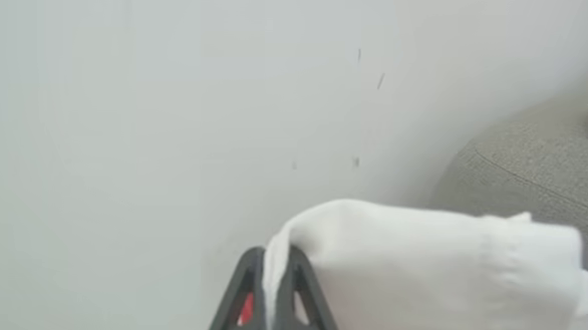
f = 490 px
- distance from camera to point 158,72?
[a] 17 inches
[b] 4 inches
[c] 8 inches
- a
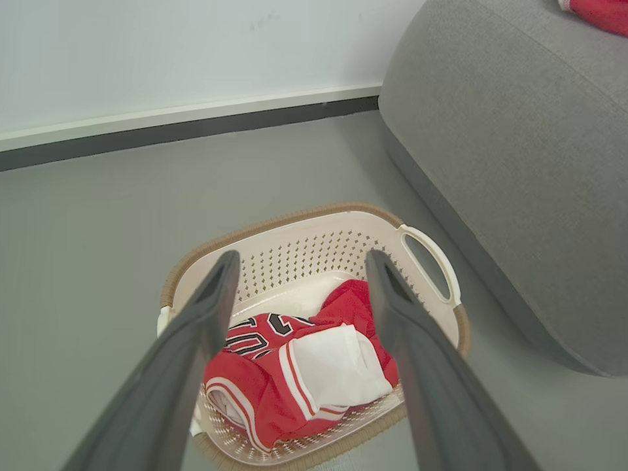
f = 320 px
- distance from camera to the grey seat at 536,164?
[a] 14 inches
[b] 7 inches
- a
